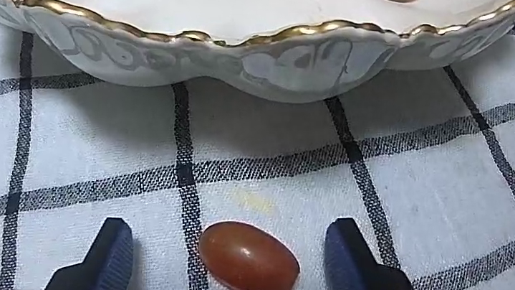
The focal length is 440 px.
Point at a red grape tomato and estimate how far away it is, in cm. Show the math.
Location: (249, 258)
Edges: (199, 237), (295, 284)
Span in the image = sqrt((295 - 199)^2 + (284 - 237)^2) = 107 px
Physical span: about 3.0 cm
Depth = focal length * physical span / span in the image = 440 * 3.0 / 107 = 12.3 cm
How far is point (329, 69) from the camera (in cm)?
10.5
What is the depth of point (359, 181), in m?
0.145
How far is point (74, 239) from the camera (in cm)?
13.2
